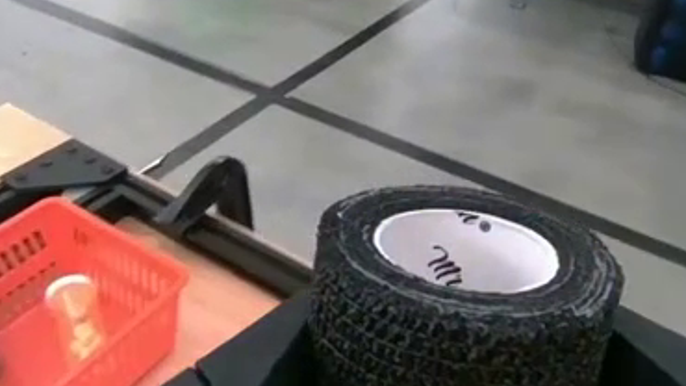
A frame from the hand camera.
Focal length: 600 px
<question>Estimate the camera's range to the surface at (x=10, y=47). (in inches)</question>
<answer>It's about 95.5 inches away.</answer>
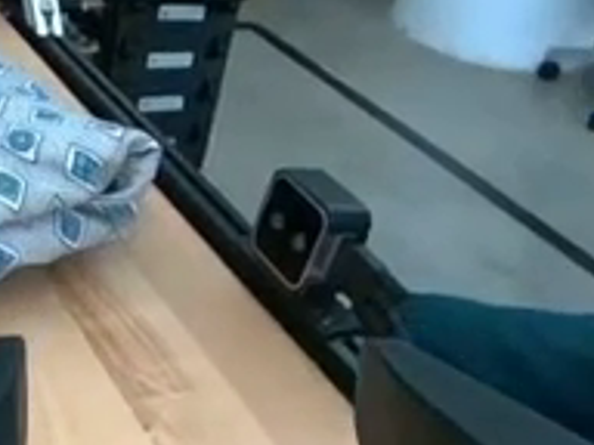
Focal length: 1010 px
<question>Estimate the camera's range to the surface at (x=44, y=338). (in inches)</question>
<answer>It's about 16.8 inches away.</answer>
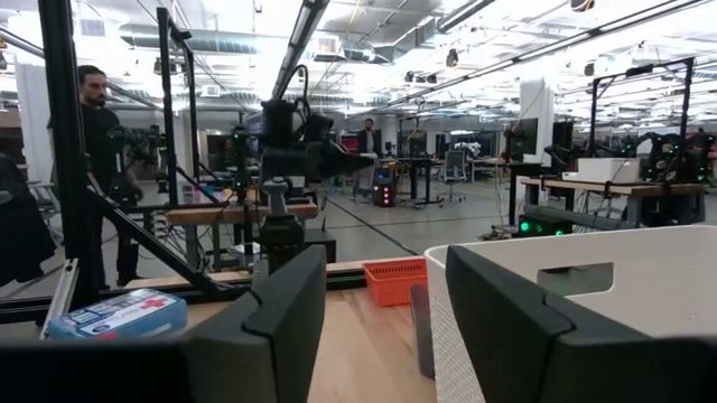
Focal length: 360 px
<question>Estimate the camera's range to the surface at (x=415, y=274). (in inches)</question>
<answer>It's about 30.1 inches away.</answer>
